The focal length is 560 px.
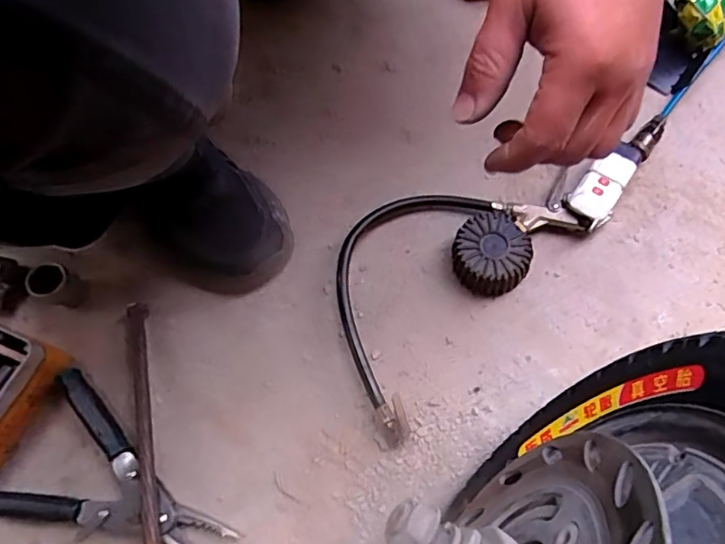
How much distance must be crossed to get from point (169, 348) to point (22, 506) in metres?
0.146

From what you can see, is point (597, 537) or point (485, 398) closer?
point (597, 537)

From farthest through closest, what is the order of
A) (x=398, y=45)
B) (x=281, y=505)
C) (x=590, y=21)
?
(x=398, y=45)
(x=281, y=505)
(x=590, y=21)

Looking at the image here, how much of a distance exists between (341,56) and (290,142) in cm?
12.4

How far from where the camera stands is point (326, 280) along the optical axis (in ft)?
1.772

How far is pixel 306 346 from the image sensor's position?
1.701ft

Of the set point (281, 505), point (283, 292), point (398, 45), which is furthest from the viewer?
point (398, 45)

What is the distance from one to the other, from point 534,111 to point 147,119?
0.151m

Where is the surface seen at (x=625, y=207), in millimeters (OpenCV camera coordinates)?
(259, -64, 518)

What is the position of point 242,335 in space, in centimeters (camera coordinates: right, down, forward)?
(-10.3, 5.5, 53.0)

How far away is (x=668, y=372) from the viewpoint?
0.313 metres

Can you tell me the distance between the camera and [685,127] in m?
0.548

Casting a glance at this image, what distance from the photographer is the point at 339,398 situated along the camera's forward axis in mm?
496

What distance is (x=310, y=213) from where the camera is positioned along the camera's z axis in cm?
57.2

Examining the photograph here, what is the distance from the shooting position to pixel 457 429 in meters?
0.476

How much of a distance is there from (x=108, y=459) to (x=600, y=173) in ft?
1.567

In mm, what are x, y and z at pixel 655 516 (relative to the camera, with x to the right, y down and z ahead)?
(115, 96, 207)

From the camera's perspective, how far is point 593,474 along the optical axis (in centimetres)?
25.6

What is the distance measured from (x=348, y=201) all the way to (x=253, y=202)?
3.82 inches

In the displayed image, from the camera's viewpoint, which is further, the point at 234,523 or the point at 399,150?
the point at 399,150

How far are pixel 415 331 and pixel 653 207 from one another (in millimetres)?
267

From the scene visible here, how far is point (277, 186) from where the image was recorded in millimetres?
582
